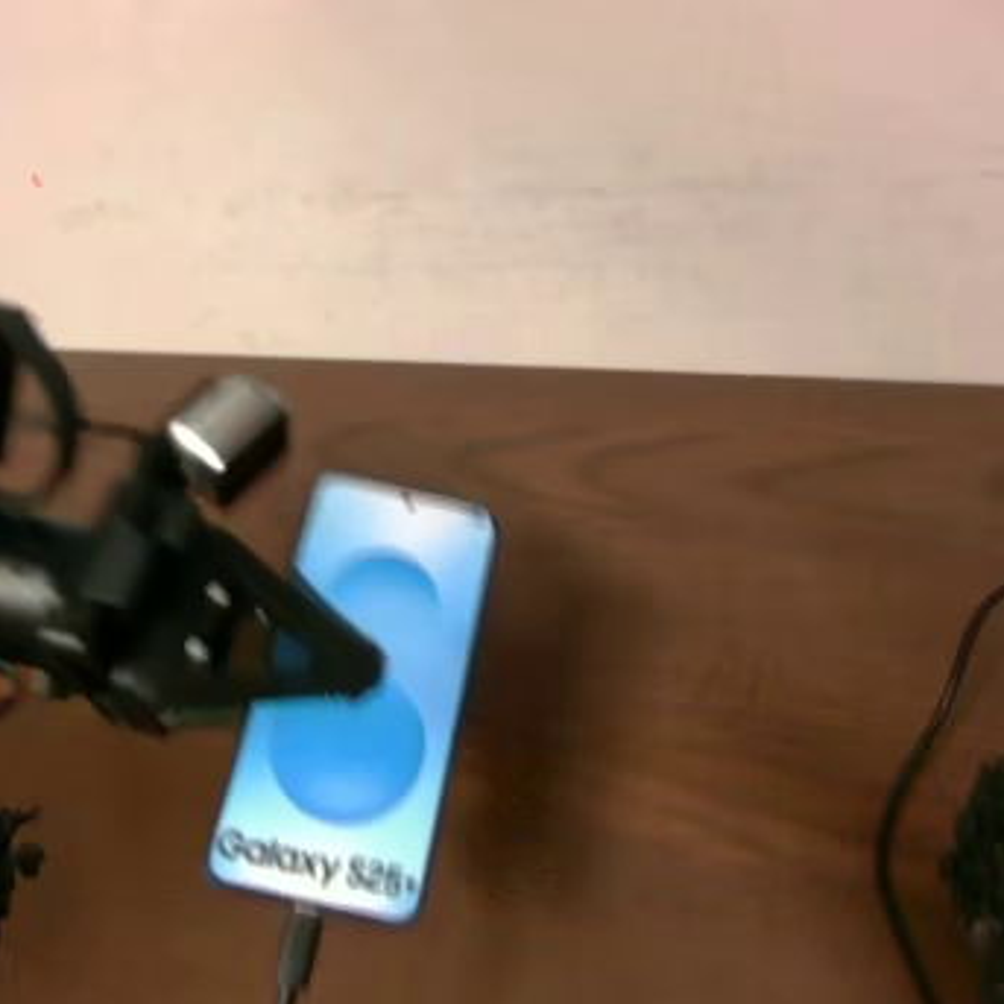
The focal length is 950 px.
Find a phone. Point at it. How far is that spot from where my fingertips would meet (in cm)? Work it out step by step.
Where the fingertips would meet: at (454, 870), depth ≈ 9.5 cm
Phone: at (326, 832), depth ≈ 31.7 cm
Ahead = object depth − fingertip depth = 31.7 − 9.5 = 22.2 cm
Right of the fingertips ≈ -4.3 cm
Down from the fingertips ≈ 6.9 cm
Straight-line distance = √(ahead² + right² + down²) = √(22.2² + (-4.3)² + 6.9²) = 23.6 cm
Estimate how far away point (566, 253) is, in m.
0.635
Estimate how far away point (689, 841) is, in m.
0.437
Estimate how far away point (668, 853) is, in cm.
43.6
